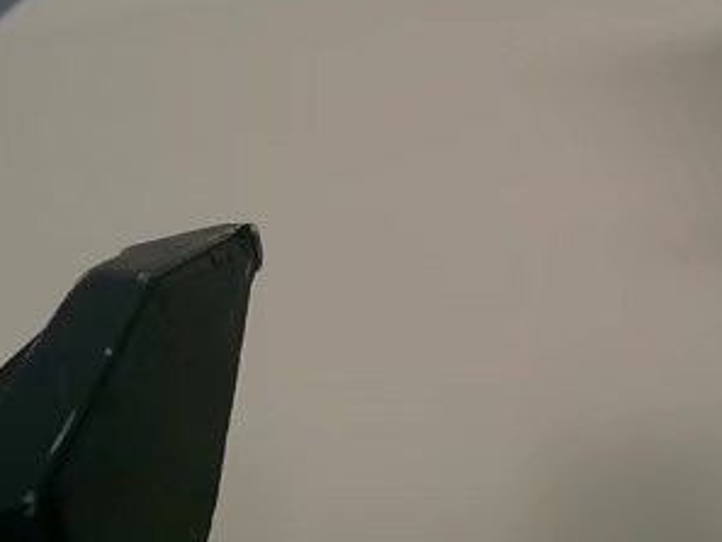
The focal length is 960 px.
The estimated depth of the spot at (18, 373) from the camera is 0.07 m.
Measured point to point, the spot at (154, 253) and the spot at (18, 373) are 0.02 m apart.
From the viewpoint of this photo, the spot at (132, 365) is 0.07 m away.
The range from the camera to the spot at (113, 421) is 0.07 m.
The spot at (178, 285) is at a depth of 0.08 m.
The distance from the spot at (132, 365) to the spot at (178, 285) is 0.01 m.
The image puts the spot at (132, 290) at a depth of 0.08 m.
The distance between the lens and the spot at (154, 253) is 0.09 m.
